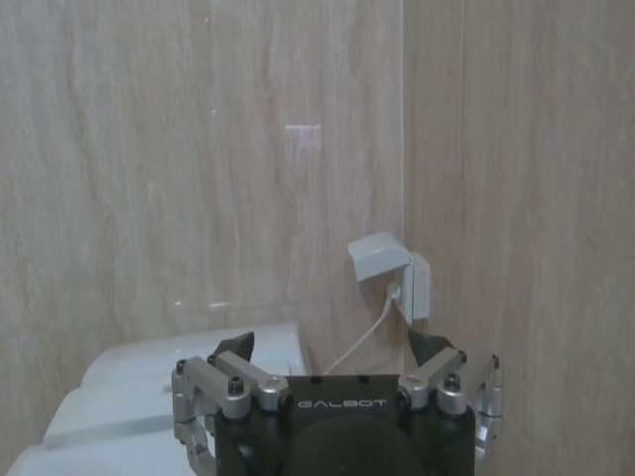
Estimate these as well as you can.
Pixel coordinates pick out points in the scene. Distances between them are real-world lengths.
Q1. What is the direct line distance between point (515, 38) and point (351, 178)?
A1. 39.9 cm

Q2. Distance from point (6, 81) to point (202, 319)?
A2. 54.6 cm

Q3. Report the point-to-point distance between point (352, 41) and point (93, 219).
A3. 64.9 cm

Q4. Which is the more distant of point (515, 38) and point (352, 41)?
A4. Point (352, 41)

Q5. Can you tell how far point (161, 237) is from the camera?
A5. 72.7 cm

Q6. Let me know the depth of point (202, 319).
A6. 76.6 cm

Q7. Distance of point (6, 81) from the lens?
A7. 66.2 cm

